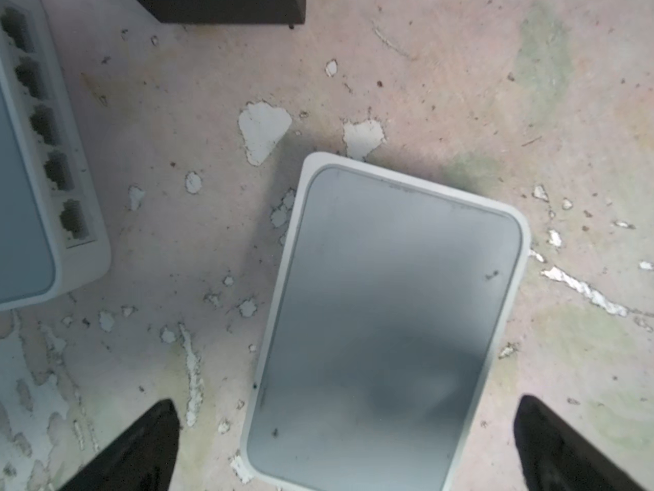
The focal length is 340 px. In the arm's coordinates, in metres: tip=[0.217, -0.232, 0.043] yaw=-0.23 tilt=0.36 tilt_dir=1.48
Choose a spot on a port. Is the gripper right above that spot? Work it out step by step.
Port: at (41, 120)
Spot straight below the gripper: (342, 383)
Gap right in the image ≈ -0.101 m
Gap up in the image ≈ 0.079 m
Image right, in the arm's axes = (cos(yaw), sin(yaw)) = (cos(-0.23), sin(-0.23)) = (0.974, -0.228)
Image up, in the arm's axes = (-sin(yaw), cos(yaw)) = (0.228, 0.974)
Move = gap right × image right + gap up × image up = -0.101 × (0.974, -0.228) + 0.079 × (0.228, 0.974) = (-0.080, 0.100) m
Target = tip + move = (0.217, -0.232) + (-0.080, 0.100) = (0.137, -0.132) m
Length of the move = √((-0.080)² + 0.100²) = 0.128 m
Lined up (within 0.02 m)? 0.128 ≥ 0.02, so no
